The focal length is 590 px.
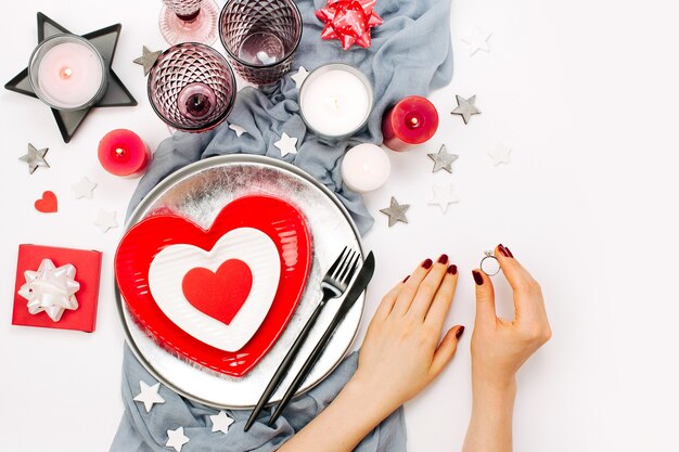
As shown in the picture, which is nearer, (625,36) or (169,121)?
(169,121)

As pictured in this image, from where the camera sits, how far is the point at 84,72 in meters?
0.76

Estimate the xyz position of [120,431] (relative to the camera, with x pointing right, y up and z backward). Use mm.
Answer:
(-280, -264, -761)

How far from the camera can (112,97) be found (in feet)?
2.57

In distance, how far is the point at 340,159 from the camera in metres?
0.78

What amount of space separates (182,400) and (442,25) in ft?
1.96

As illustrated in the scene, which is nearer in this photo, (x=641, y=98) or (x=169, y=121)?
(x=169, y=121)

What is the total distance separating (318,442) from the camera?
74 centimetres

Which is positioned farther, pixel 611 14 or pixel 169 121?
pixel 611 14

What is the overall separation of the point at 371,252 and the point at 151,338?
297mm

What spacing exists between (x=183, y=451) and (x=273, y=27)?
55 cm

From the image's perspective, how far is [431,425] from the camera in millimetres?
784

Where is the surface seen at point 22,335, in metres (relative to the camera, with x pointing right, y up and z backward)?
(-0.42, -0.14, -0.78)

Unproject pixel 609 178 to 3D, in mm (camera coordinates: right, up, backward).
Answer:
(374, 66, -826)

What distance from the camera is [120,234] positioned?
2.57 feet

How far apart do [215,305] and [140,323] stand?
11 cm

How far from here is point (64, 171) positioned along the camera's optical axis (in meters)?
0.79

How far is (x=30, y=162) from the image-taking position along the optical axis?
0.79m

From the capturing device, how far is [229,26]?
73cm

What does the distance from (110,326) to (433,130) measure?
0.49m

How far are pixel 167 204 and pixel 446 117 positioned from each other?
386mm
